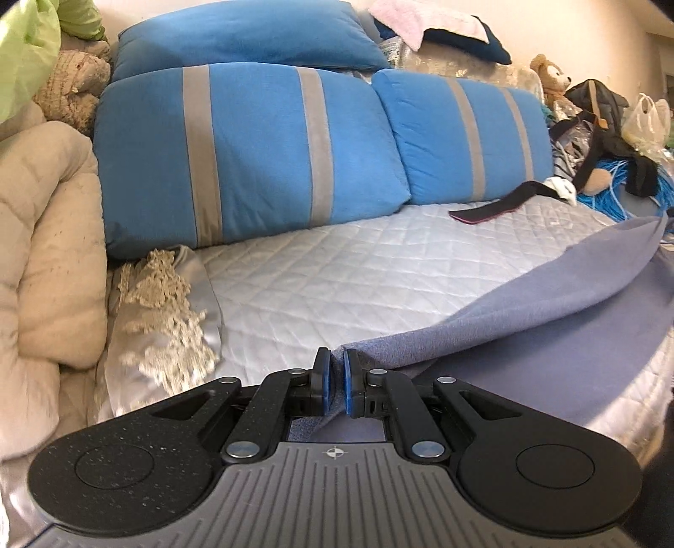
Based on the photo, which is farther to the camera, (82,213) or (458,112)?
(458,112)

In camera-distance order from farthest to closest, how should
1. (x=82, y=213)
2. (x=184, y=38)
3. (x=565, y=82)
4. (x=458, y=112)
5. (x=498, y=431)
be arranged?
(x=565, y=82)
(x=458, y=112)
(x=184, y=38)
(x=82, y=213)
(x=498, y=431)

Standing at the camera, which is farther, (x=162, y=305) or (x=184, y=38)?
(x=184, y=38)

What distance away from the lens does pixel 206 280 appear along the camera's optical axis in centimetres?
40.3

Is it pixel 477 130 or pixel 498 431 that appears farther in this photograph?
pixel 477 130

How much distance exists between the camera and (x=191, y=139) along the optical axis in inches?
16.23

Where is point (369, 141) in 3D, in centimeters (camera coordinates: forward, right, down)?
(55.4, 6.8, -27.4)

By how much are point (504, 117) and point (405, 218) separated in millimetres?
466

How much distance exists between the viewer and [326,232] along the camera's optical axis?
1.783ft

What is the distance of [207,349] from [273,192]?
0.30 meters

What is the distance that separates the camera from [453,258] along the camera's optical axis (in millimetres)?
438

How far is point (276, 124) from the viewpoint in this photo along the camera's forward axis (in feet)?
1.55

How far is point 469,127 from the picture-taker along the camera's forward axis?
0.63 m

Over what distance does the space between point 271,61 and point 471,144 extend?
1.599 ft

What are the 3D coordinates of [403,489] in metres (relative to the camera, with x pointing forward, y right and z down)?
(0.049, 0.013, 0.039)

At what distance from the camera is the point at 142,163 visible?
380 millimetres

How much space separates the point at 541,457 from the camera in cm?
5.2

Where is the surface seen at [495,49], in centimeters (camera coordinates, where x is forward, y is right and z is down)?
(64.4, 48.0, -70.2)

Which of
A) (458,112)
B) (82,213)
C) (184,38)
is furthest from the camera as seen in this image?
(458,112)

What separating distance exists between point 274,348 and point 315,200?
1.047 ft

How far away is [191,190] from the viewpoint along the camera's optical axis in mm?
427

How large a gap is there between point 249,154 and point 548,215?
66.9 centimetres

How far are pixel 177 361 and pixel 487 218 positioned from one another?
0.61 m
